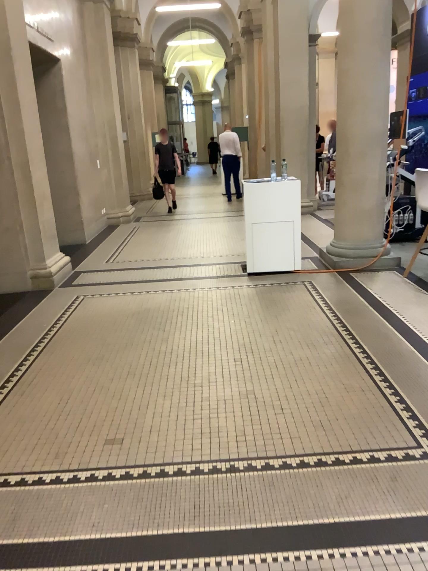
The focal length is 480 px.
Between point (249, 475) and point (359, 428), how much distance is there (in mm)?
653

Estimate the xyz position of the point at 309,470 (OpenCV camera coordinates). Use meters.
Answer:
(0.43, 0.85, 2.11)

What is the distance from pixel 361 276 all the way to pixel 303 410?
8.64ft

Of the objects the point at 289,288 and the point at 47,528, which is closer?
the point at 47,528

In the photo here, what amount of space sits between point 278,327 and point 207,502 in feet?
6.29

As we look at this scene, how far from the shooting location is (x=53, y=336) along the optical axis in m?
3.81

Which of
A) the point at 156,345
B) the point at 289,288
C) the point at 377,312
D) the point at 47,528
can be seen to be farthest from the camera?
the point at 289,288

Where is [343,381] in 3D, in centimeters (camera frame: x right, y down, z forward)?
(78, 61, 285)

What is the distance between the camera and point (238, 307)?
4.23 metres

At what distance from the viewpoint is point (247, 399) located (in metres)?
2.72

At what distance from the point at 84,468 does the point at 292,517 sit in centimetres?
97

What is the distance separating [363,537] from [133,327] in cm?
253

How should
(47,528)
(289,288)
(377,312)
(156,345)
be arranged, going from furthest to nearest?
(289,288), (377,312), (156,345), (47,528)

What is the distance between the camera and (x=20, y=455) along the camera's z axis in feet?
7.70

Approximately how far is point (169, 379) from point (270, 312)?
1344 mm

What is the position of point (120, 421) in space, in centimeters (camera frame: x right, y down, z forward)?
(-50, 77, 258)

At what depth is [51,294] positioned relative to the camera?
4.93 meters

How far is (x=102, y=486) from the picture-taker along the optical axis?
209cm

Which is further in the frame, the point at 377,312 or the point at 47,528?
the point at 377,312

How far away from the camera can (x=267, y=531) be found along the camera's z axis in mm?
1805

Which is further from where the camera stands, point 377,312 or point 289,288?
point 289,288

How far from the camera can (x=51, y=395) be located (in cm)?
291

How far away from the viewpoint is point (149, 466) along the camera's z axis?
2.20m
